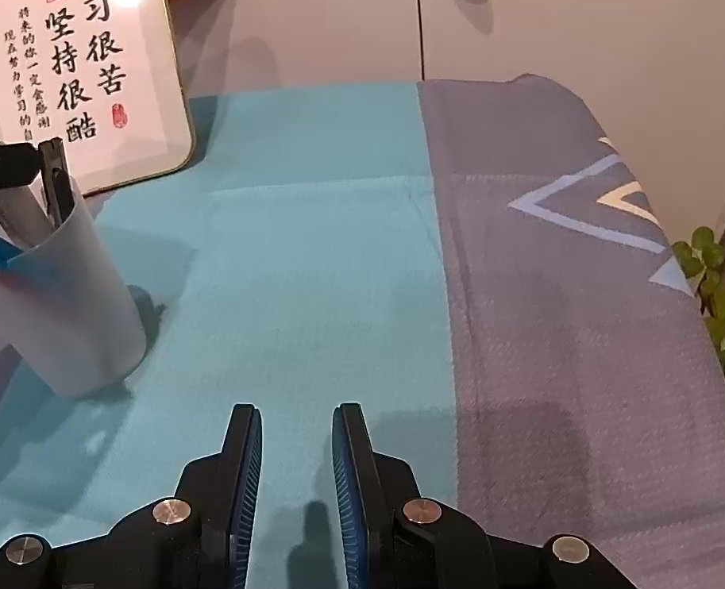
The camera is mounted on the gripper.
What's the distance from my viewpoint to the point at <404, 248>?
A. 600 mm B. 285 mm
B

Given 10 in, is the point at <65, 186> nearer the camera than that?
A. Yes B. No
A

